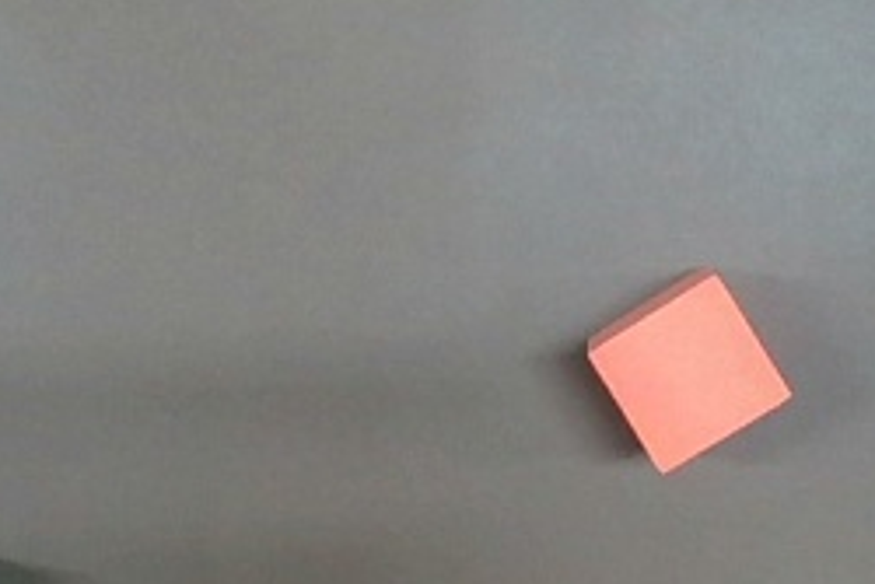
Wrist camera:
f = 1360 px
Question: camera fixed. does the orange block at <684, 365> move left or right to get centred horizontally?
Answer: Left

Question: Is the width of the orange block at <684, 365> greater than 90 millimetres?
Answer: No

